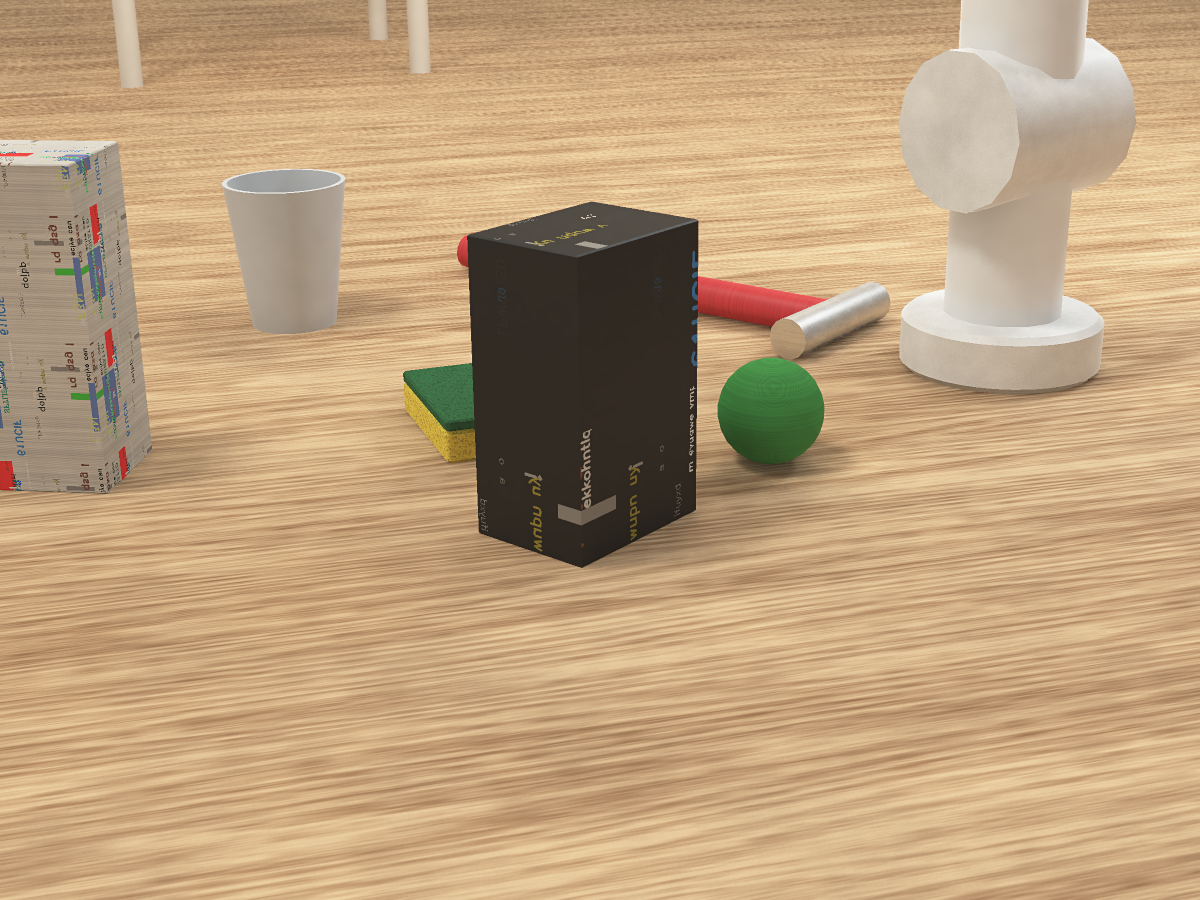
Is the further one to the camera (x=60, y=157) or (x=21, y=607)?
(x=60, y=157)

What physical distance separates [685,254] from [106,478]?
32.4 cm

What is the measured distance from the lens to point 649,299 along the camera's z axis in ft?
2.551

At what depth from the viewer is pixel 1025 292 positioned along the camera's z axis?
101.1 centimetres

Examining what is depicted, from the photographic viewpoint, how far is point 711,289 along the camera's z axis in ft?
3.797

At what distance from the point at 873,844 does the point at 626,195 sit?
1042 mm

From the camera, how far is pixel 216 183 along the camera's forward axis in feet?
5.300

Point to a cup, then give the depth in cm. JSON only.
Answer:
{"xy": [288, 245], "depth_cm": 111.4}

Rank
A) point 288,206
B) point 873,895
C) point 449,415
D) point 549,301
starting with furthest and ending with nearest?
point 288,206
point 449,415
point 549,301
point 873,895

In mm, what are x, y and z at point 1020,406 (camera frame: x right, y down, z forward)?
(246, -25, 989)

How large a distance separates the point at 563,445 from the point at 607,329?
0.186 ft

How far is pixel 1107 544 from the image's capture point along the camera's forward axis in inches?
31.60

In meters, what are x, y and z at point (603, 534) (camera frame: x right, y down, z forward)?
(0.002, 0.040, 0.790)

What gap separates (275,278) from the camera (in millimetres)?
1125

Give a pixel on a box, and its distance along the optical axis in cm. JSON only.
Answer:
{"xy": [584, 377], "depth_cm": 75.3}

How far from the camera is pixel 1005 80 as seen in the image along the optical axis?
0.947m

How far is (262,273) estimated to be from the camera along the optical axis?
112.6 centimetres

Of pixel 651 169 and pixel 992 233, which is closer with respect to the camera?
pixel 992 233

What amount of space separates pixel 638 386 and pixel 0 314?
326 millimetres
